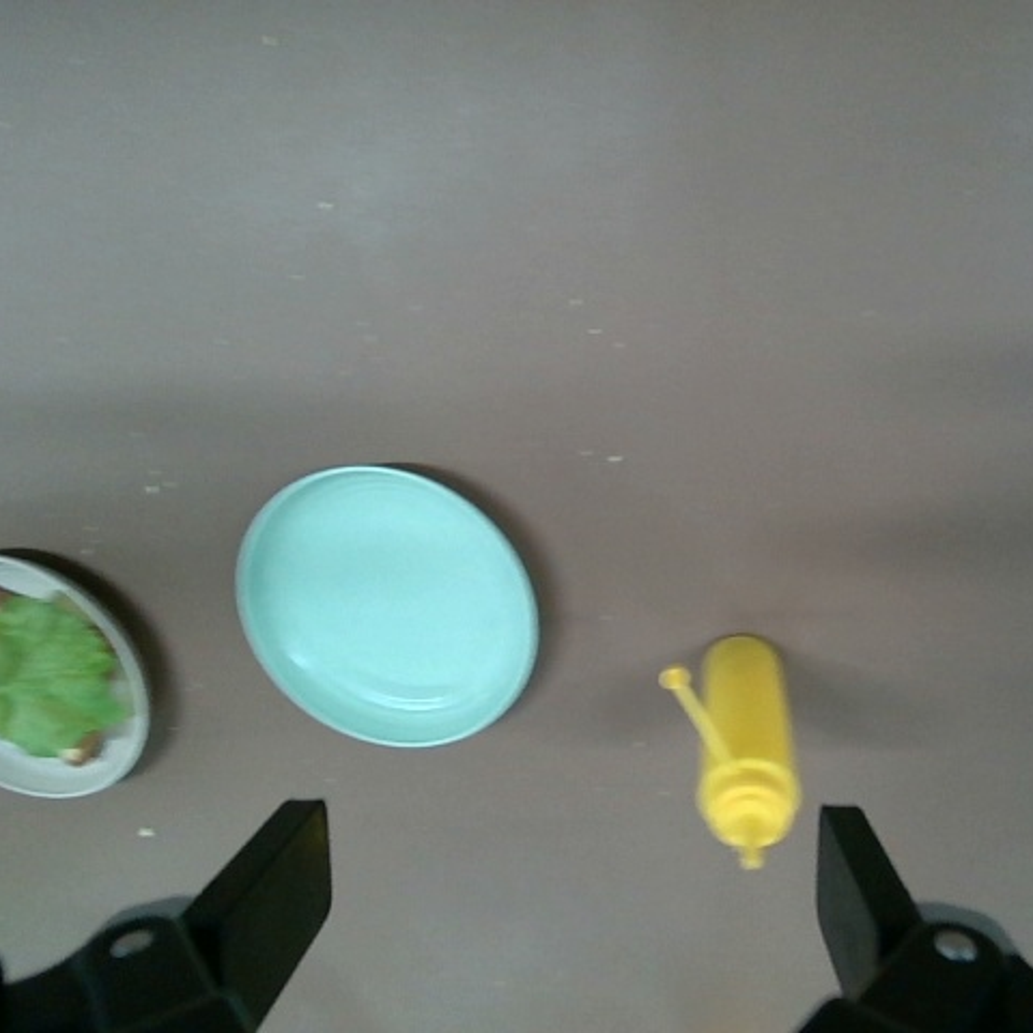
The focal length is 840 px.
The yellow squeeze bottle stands 6 inches high.
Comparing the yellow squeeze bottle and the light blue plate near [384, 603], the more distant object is the light blue plate.
